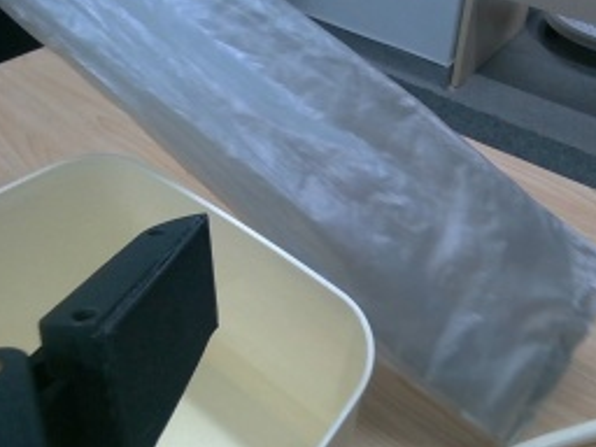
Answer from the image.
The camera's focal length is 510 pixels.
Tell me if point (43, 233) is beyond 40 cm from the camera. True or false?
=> false
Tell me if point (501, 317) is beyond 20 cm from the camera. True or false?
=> true
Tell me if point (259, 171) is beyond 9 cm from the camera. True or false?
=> true
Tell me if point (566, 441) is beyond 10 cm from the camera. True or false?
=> true
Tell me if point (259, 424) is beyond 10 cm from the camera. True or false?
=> true
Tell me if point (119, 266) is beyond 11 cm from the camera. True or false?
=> false
